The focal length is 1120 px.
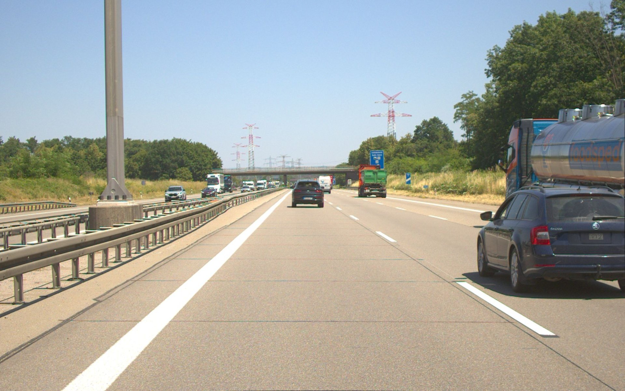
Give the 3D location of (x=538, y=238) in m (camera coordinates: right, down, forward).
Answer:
(2.95, 0.61, 14.45)

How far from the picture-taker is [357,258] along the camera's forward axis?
22.3 meters

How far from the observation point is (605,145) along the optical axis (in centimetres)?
2816

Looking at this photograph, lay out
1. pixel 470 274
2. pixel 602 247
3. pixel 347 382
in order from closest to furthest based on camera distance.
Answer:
pixel 347 382, pixel 602 247, pixel 470 274

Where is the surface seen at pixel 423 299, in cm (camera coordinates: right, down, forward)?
(147, 140, 1457)

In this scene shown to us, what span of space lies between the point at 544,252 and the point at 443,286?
250 centimetres

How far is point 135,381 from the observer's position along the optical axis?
8.54 metres

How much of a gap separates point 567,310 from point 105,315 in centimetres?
552

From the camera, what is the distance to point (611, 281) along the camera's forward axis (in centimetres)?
1305

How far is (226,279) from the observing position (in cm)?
1743

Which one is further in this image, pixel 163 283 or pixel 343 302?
pixel 163 283

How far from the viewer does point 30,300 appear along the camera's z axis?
541 inches

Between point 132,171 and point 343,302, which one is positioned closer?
point 343,302

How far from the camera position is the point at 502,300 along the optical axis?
1452 cm

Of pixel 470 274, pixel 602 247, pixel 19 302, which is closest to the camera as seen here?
pixel 602 247

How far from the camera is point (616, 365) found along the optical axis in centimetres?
941

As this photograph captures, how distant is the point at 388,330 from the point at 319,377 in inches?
109

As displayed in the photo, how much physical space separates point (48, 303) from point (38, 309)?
0.56 m

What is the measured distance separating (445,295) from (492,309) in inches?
63.1

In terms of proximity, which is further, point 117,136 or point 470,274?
point 117,136

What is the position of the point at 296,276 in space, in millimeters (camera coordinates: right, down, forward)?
(-234, 1363, 18060)

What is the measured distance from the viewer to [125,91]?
88.3 ft

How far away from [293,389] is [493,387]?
1520 mm
